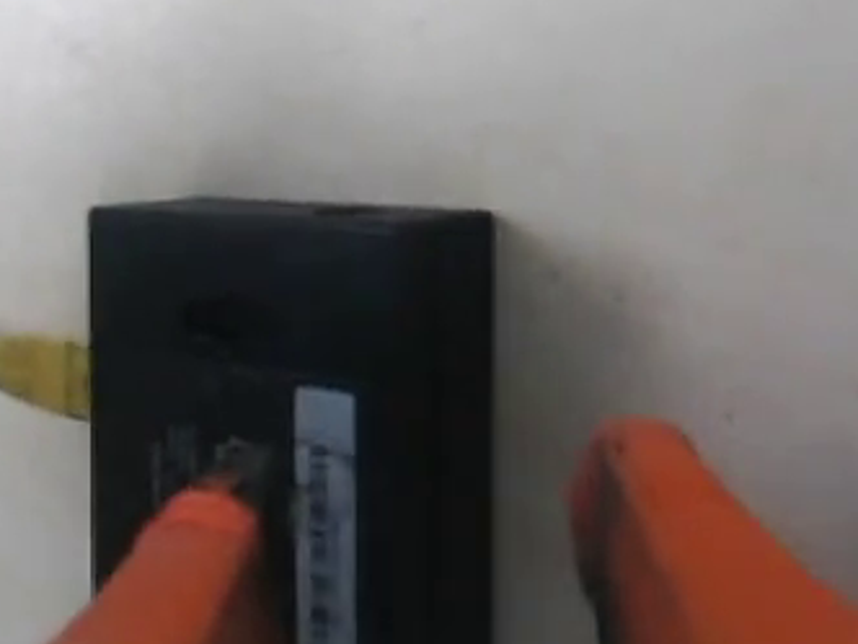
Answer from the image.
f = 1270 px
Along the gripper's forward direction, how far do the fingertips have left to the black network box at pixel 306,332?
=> Approximately 4.2cm.
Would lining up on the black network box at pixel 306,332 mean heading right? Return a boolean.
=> False
